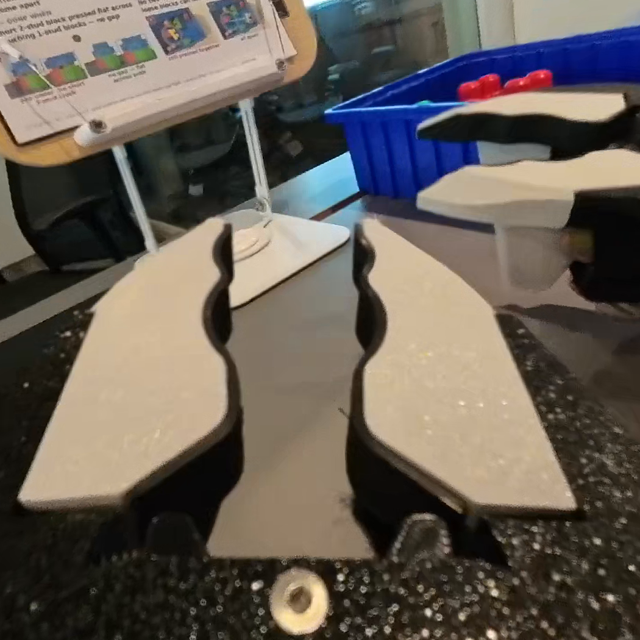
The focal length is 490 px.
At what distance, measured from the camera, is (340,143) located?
145.01 inches

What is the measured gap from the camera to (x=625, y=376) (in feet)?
0.85

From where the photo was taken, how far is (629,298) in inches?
8.56

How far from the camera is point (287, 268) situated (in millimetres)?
445

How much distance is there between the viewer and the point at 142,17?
39.1 cm

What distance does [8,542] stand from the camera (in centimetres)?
6.0

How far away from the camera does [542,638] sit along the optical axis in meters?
0.05

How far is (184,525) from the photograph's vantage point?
62 millimetres

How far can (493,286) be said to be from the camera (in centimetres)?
35.2
